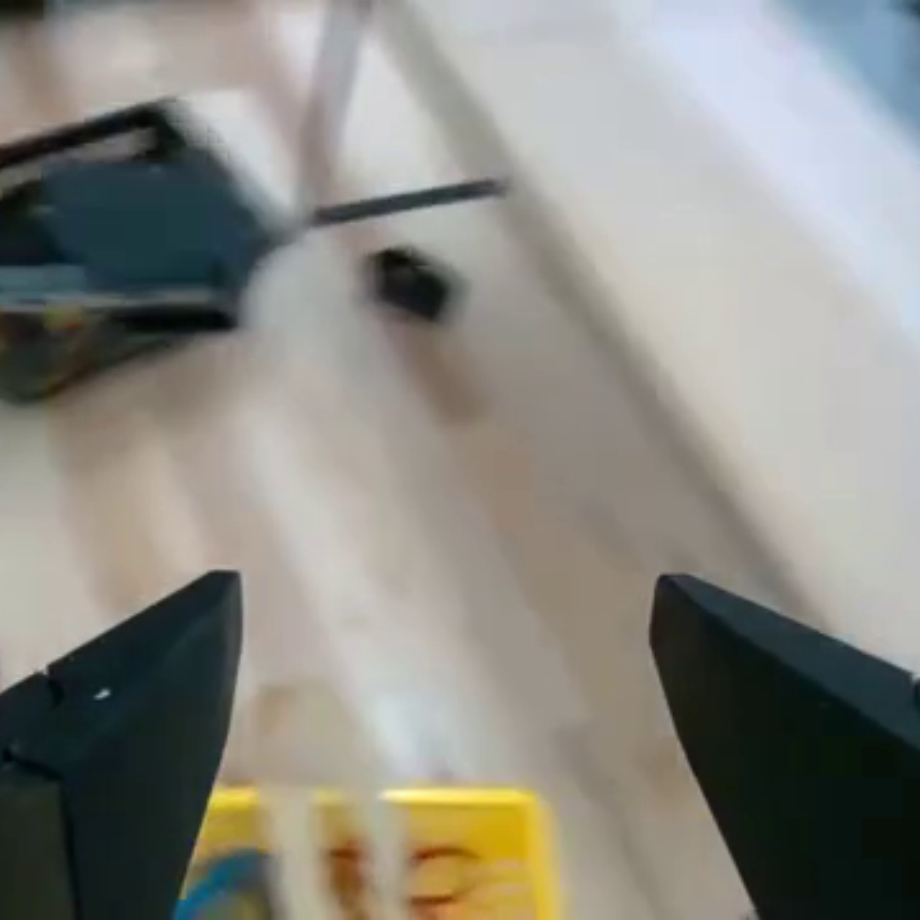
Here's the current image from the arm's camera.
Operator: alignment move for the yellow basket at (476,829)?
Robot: 2.5 cm to the right and 15.8 cm down
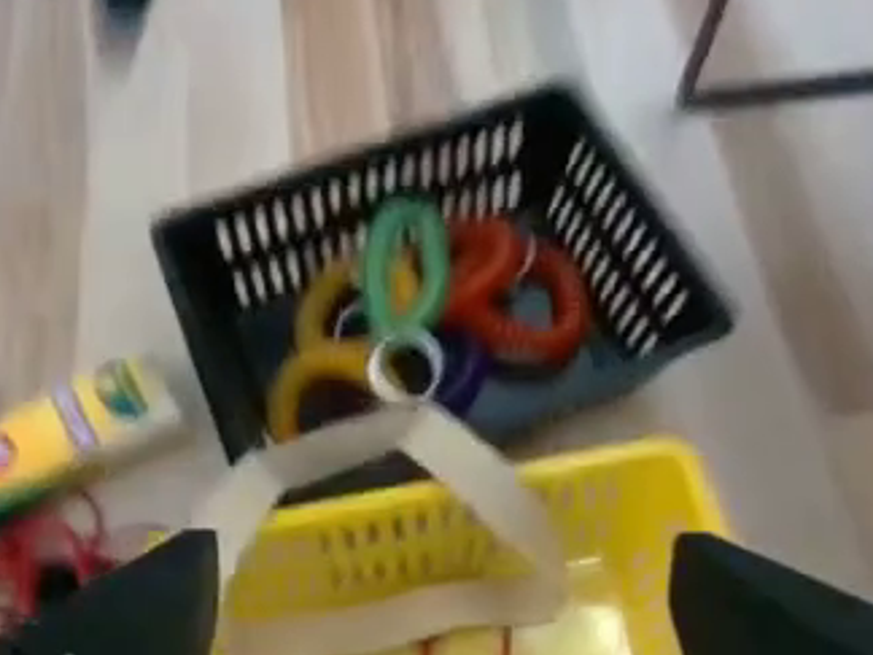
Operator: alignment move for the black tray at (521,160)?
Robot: 4.7 cm to the right and 3.0 cm up
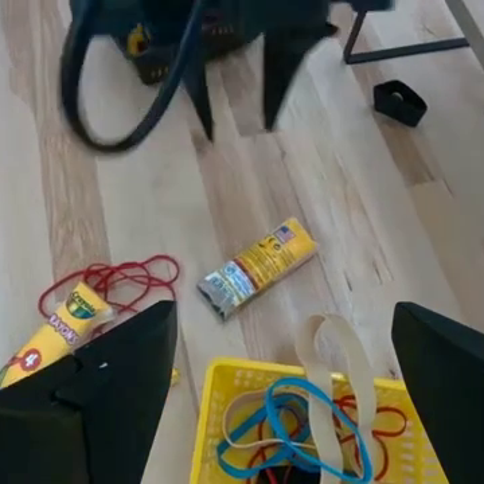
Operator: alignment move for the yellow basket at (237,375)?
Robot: 1.6 cm to the left and 12.3 cm down
